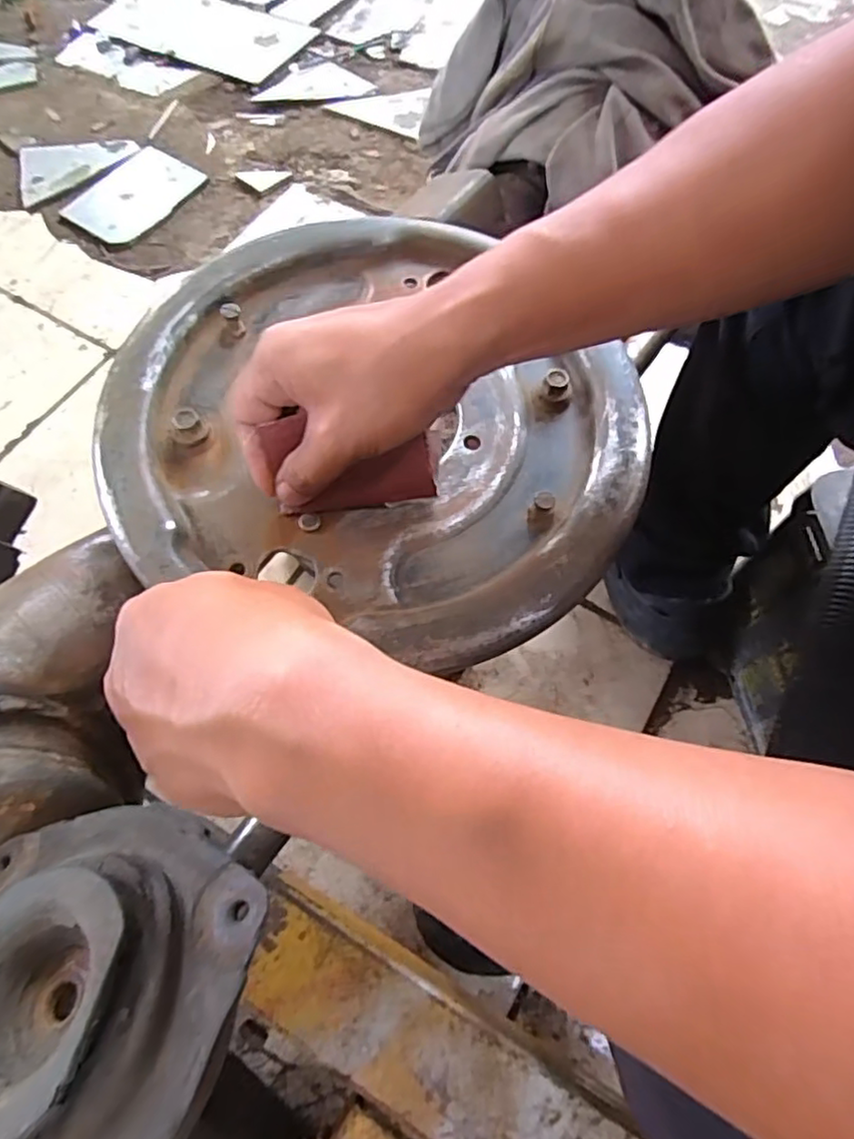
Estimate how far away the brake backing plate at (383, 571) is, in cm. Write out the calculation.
Endpoints: (94, 447), (651, 447)
Real size ~ 31.8 cm
Size in pixels = 651 - 94 = 557 px
Focal length ~ 640 px
Depth = focal length * real size / size in pixels = 640 * 31.8 / 557 = 36.5 cm
